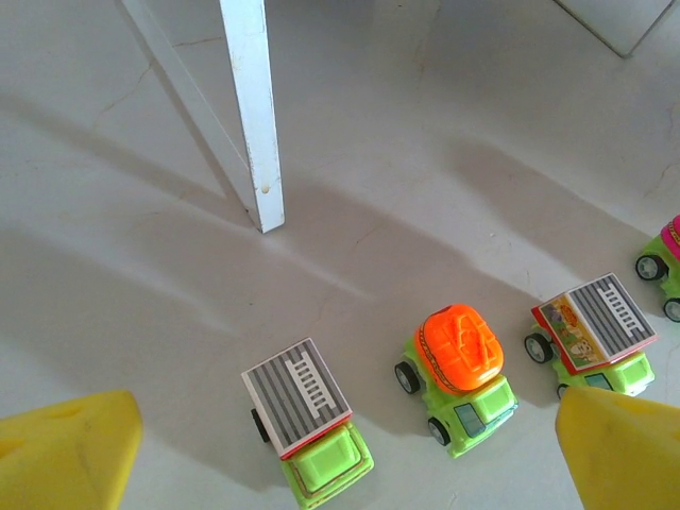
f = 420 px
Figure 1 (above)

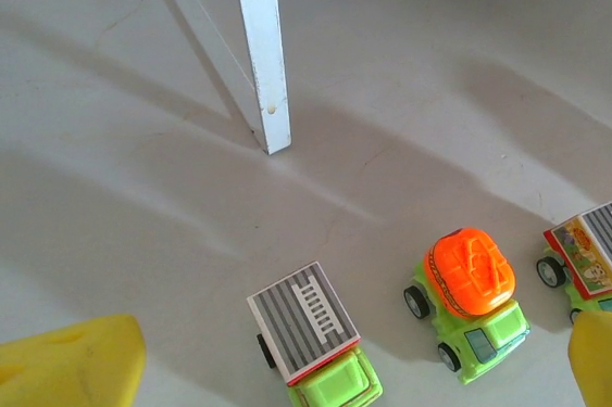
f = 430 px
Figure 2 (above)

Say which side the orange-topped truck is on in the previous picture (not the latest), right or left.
right
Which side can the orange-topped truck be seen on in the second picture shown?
right
